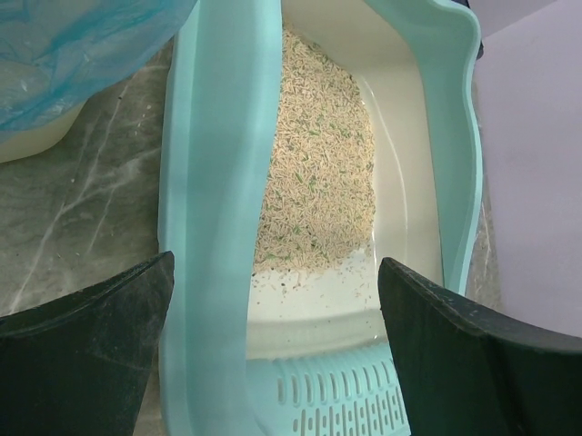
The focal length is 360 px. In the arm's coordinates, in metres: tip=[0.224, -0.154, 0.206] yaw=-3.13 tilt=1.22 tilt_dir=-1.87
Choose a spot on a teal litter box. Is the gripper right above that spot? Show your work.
Teal litter box: pixel (306, 395)
Going straight down, the gripper lands at: (186, 274)
Offset right in the image ≈ 0.098 m
Offset up in the image ≈ -0.083 m
Image right, in the arm's axes = (cos(yaw), sin(yaw)) = (cos(-3.13), sin(-3.13)) = (-1.000, -0.012)
Image up, in the arm's axes = (-sin(yaw), cos(yaw)) = (0.012, -1.000)
Move = offset right · image right + offset up · image up = 0.098 · (-1.000, -0.012) + (-0.083) · (0.012, -1.000) = (-0.099, 0.082) m
New position = tip + move = (0.224, -0.154) + (-0.099, 0.082) = (0.125, -0.072) m
Distance to move = √((-0.099)² + 0.082²) = 0.129 m
Lined up (within 0.02 m)? 0.129 ≥ 0.02, so no
